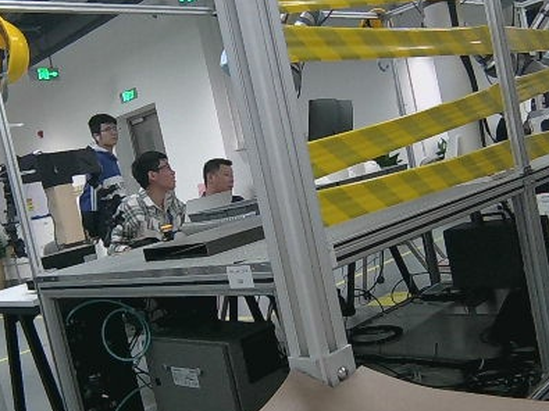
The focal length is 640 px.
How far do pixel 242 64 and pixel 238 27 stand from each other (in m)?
0.024

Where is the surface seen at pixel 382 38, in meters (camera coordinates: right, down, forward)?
(0.286, -0.442, 1.719)

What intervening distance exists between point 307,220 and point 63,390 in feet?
6.474

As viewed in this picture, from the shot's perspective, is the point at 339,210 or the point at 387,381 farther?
the point at 339,210

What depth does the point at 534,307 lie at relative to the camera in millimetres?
2222

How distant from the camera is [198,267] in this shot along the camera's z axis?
1522 mm

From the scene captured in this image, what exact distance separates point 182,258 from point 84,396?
83.2cm

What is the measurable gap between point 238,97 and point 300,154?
0.056 metres

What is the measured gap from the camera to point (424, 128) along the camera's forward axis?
1820mm

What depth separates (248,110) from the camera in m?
0.420

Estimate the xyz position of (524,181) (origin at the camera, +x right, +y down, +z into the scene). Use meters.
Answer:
(0.815, -0.079, 2.117)

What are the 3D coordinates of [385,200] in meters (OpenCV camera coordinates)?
(0.284, -0.012, 1.652)

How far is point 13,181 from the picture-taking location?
7.091 feet

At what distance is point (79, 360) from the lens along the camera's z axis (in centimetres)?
224.0

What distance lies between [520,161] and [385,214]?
0.756 metres

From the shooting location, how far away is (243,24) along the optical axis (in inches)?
16.17

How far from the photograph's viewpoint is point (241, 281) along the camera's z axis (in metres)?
1.425

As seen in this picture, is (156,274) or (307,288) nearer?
(307,288)

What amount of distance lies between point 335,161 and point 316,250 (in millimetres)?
1110

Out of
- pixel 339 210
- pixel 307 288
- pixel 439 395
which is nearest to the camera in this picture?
pixel 439 395

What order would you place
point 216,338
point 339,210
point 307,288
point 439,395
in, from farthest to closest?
point 216,338, point 339,210, point 307,288, point 439,395

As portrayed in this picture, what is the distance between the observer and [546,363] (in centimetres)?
222.2

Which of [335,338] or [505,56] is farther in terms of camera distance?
[505,56]
